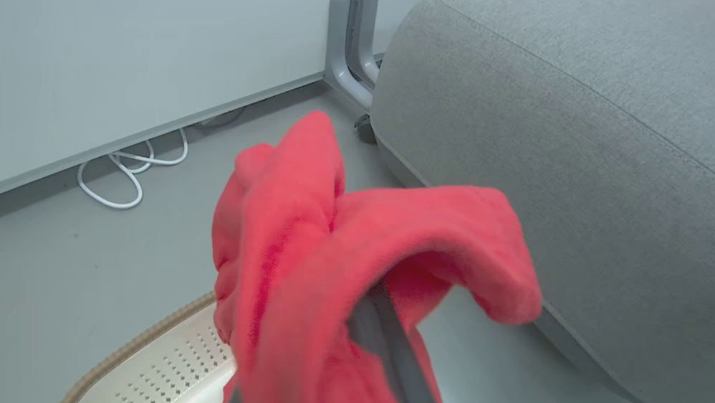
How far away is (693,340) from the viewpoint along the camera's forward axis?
299 mm

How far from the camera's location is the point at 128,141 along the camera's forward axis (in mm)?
568

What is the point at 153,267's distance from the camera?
51.3 centimetres

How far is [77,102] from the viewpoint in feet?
1.560

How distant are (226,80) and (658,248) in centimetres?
63.3

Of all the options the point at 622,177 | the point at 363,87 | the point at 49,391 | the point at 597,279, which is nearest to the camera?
the point at 622,177

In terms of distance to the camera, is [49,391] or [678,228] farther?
[49,391]

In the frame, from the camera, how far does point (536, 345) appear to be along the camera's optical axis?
1.675ft

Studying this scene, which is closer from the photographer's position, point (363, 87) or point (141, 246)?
point (141, 246)

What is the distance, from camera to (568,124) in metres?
0.334

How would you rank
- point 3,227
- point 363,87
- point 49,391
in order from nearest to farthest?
point 49,391, point 3,227, point 363,87

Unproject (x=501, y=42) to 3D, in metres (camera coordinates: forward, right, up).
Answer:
(0.377, 0.155, 0.170)

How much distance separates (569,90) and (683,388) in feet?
0.969

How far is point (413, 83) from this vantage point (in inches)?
18.53

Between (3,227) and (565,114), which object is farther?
(3,227)

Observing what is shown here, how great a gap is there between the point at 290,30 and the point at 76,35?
33.5 centimetres

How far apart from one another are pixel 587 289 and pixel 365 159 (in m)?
0.446

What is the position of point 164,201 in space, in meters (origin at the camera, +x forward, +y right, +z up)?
(0.586, -0.334, -0.001)

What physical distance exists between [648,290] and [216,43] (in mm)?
640

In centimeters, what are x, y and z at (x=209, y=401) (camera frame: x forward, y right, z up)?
(40.8, -17.6, -24.0)

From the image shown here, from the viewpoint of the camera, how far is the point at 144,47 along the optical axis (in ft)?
1.597

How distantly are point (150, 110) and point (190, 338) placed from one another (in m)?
0.397

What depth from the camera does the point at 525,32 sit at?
0.370 m
